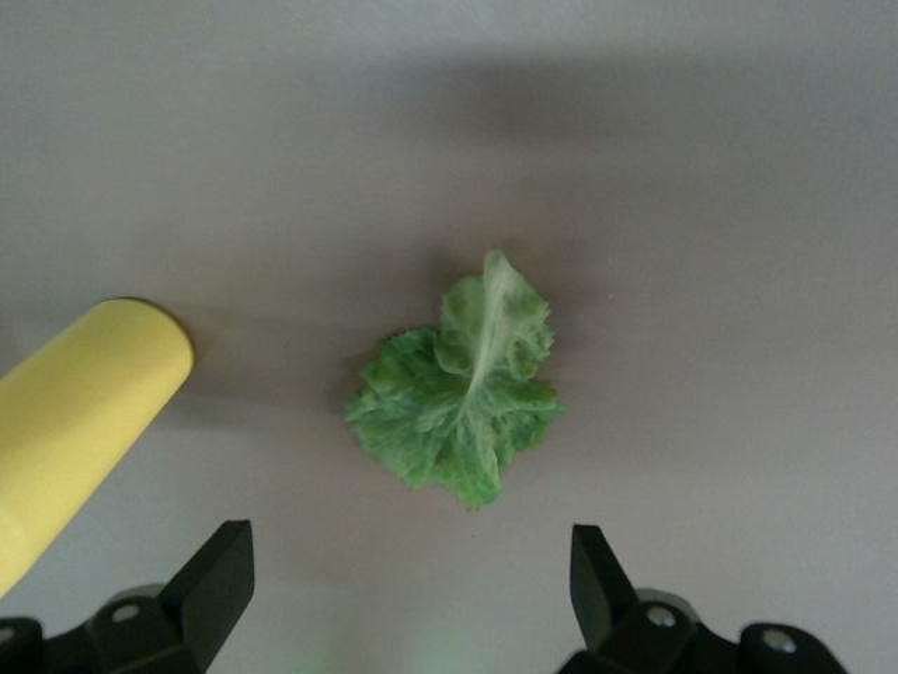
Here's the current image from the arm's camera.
> Forward distance along the gripper's pointing direction, fingertips to the lettuce leaf at 451,403? A rough figure will do. Spell it out.
fourteen centimetres
> Tell me if the lettuce leaf at 451,403 is further right than the fingers. (Y/N)
Y
> How much farther forward along the tool axis is the yellow plastic squeeze bottle at 79,400 than the fingertips? A rough figure will do. Spell it out.
nine centimetres
> how do i move the hand so it points straight at the yellow plastic squeeze bottle at 79,400, left/right and up/down
A rough figure will do. Spell it out.
left by sixteen centimetres / up by two centimetres
